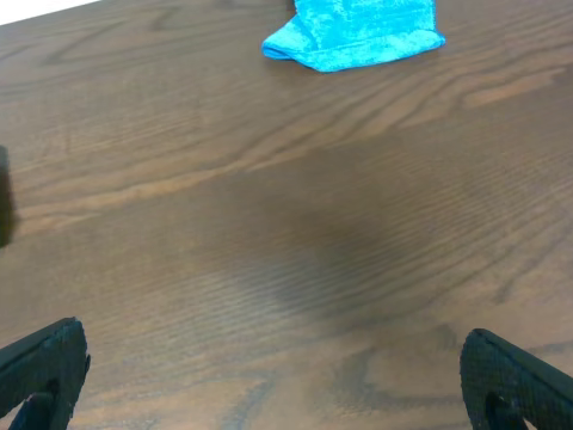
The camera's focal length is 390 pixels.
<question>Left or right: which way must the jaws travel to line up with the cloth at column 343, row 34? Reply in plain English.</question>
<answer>With the gripper as reference, the cloth at column 343, row 34 sits to the right.</answer>
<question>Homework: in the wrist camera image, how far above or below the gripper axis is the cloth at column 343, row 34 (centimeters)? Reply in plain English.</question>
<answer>The up/down offset of the cloth at column 343, row 34 from the tool axis, in the gripper's own frame, is 7.4 cm up.</answer>
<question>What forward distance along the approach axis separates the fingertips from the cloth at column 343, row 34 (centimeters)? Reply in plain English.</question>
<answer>Along where the gripper points, the separation between its tips and the cloth at column 343, row 34 is 39.1 cm.</answer>
